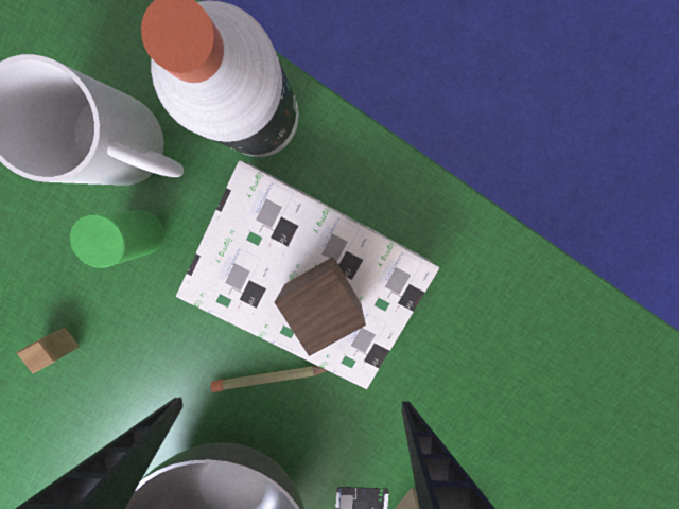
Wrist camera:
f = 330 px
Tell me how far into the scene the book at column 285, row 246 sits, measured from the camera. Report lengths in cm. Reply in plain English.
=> Maybe 26.2 cm.
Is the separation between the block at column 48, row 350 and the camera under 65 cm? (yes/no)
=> yes
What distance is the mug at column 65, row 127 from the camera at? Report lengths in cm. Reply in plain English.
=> Close to 26.3 cm.
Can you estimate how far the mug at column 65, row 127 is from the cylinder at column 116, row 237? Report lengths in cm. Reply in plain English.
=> Approximately 11.0 cm.
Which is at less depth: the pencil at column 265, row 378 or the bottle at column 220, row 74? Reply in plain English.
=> The bottle, I think.
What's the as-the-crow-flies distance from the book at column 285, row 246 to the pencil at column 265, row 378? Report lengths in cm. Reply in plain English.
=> The distance is about 13.3 cm.
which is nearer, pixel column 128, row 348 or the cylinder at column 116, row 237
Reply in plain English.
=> The cylinder at column 116, row 237 is nearer.
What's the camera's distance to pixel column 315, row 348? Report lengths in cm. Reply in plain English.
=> Roughly 22.9 cm from the viewpoint.
